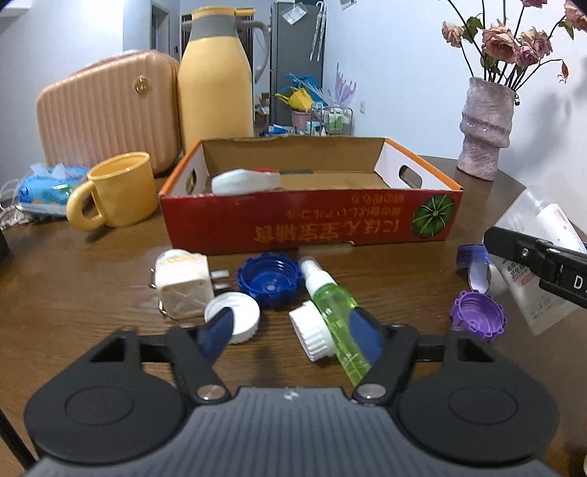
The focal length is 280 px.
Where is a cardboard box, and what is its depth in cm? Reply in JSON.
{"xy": [359, 191], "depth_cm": 25.1}
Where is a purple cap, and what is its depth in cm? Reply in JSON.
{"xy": [476, 313], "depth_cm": 20.2}
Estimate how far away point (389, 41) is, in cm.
118.2
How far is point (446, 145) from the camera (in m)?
0.95
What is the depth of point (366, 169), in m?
0.48
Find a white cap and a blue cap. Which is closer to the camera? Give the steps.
White cap: at (308, 323), depth ≈ 17.0 cm
Blue cap: at (272, 279), depth ≈ 24.3 cm
Comparison: 17.0 < 24.3
Closer: white cap
